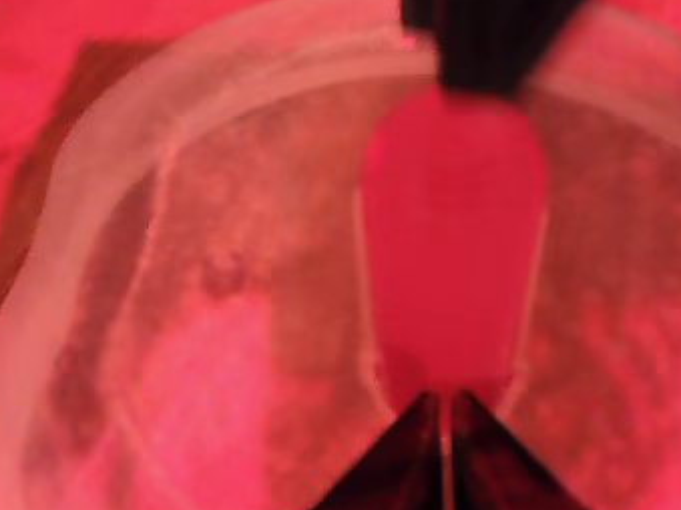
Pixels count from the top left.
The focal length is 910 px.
[request] Could you estimate how far the plastic microwave lid seen at (157, 396) is from the camera? In cm, please. Digits only.
[reply] 20
[request] What is the direct line distance between the spot at (579, 177) and the plastic microwave lid seen at (157, 396)? In cm, please. Digits only.
[reply] 11
[request] How far from the camera would you say the spot at (509, 472) is? In cm, please. Digits only.
[reply] 10
[request] Please tell me the depth of the spot at (101, 189) as seen from the camera. In cm, please. Digits only.
[reply] 23
[request] In this photo, does the spot at (77, 352) lie less than 10 cm from the point the shot was taken from? Yes or no?
[reply] No.
[request] From where this photo was taken, how far away is the spot at (615, 286)? In cm, please. Digits only.
[reply] 20
